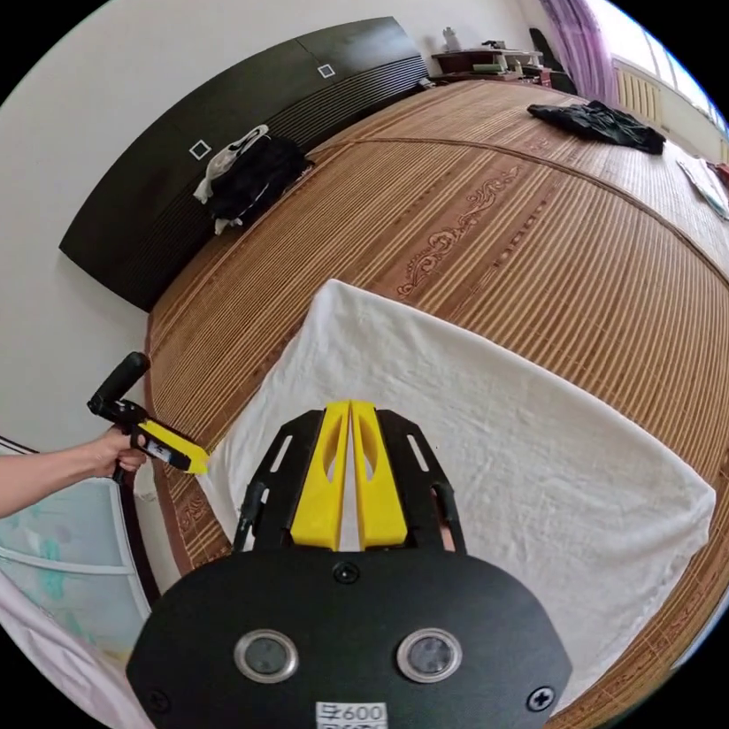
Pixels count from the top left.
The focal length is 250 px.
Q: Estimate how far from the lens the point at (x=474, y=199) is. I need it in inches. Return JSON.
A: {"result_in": 13.4}
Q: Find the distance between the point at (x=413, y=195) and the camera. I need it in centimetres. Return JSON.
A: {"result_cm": 39.0}
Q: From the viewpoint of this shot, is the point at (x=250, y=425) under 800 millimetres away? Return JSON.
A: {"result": true}
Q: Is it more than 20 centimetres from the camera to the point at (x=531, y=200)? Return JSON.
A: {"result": true}
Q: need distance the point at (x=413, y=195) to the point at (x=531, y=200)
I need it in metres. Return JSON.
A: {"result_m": 0.205}
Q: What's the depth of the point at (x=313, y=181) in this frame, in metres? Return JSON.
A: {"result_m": 0.566}
